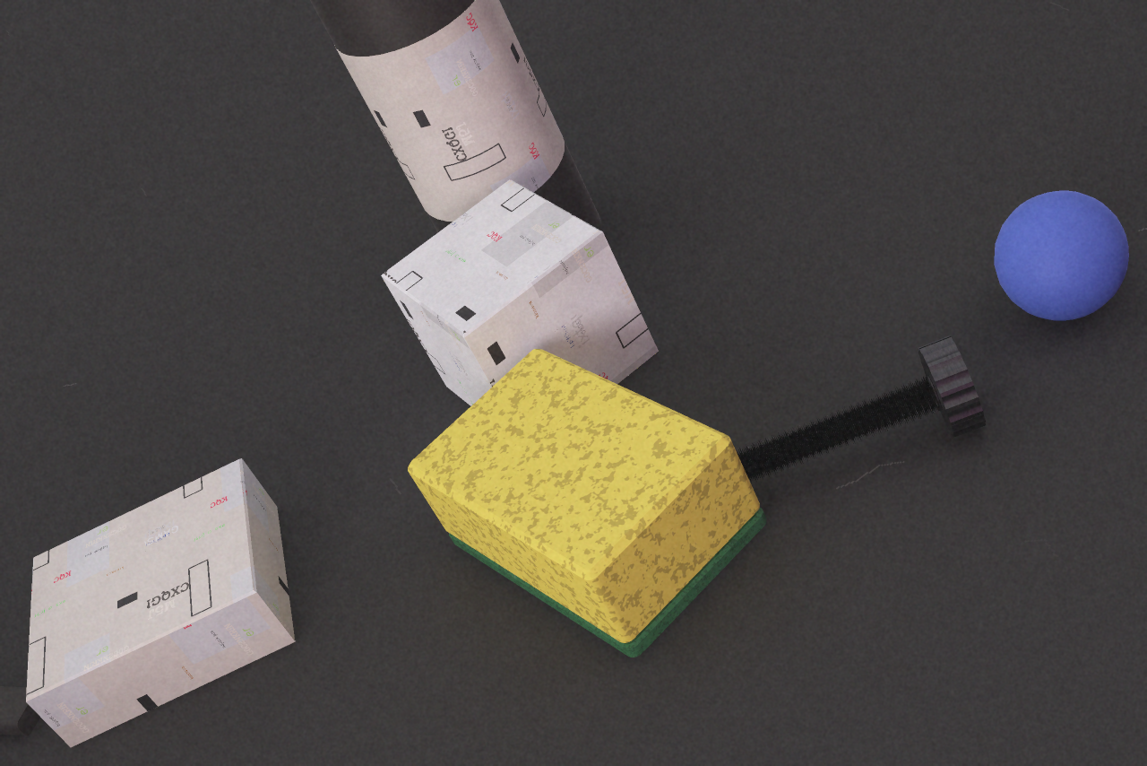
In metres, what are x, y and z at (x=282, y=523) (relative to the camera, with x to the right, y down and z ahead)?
(-0.104, 0.050, 0.584)

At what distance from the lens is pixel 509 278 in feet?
1.766

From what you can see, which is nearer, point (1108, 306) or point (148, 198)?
point (1108, 306)

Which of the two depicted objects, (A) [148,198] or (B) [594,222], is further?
(A) [148,198]

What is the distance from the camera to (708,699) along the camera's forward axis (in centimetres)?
45.5

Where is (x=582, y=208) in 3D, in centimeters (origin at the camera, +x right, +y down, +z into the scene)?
(0.3, -6.7, 62.6)

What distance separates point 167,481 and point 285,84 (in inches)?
11.47

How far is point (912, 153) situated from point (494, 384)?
18.5 centimetres

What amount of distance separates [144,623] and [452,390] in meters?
0.141

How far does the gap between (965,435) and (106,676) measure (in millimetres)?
282

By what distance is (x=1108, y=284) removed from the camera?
1.598 ft

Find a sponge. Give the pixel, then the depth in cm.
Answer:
(590, 497), 47.4 cm

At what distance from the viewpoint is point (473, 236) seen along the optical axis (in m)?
0.565

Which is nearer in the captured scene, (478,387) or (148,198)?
(478,387)

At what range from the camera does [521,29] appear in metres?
0.792

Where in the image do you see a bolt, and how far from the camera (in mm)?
[936,391], 482 mm

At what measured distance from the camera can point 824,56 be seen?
672mm

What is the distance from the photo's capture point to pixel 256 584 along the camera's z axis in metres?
0.523

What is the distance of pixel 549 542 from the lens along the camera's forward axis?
46.7 cm
